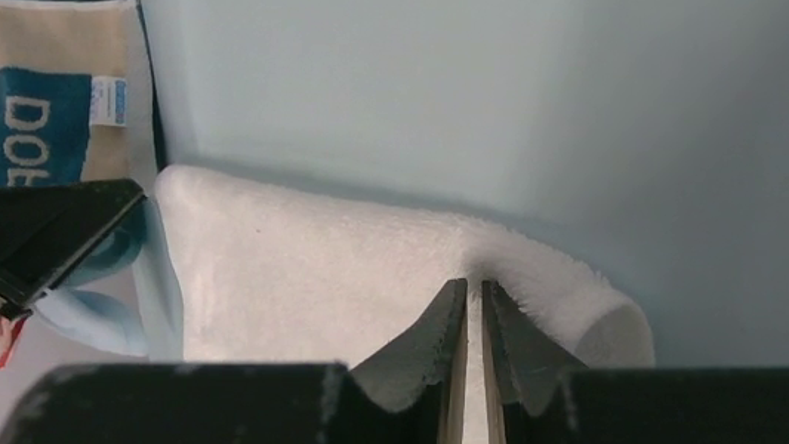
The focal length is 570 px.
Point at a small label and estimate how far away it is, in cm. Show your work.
Position in the image: (107, 108)
Edges: (107, 124), (110, 77)
Size in pixels = √((110 − 107)² + (124 − 77)²) = 47 px
Real size ≈ 3.3 cm
Distance = focal length × real size ÷ size in pixels = 570 × 3.3 ÷ 47 = 40.0 cm
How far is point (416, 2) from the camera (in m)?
0.170
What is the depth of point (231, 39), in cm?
28.5
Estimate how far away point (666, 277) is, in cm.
12.3
